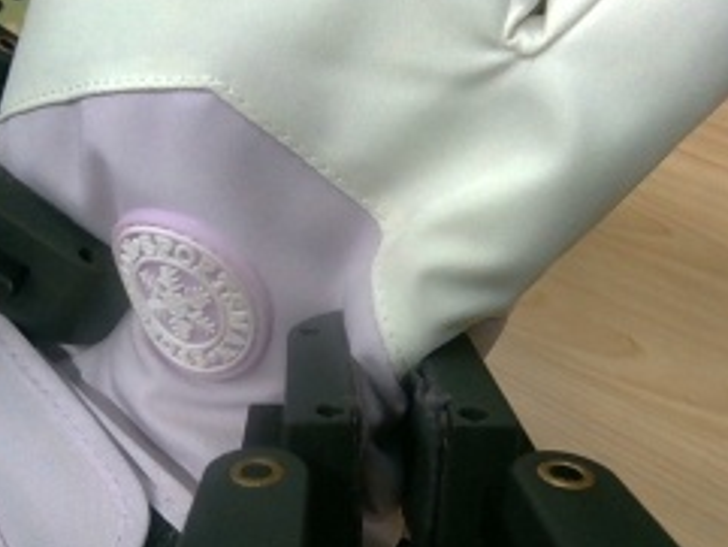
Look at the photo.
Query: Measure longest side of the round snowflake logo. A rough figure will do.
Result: close to 1 inch
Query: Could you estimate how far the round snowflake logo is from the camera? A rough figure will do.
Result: Roughly 4 inches.
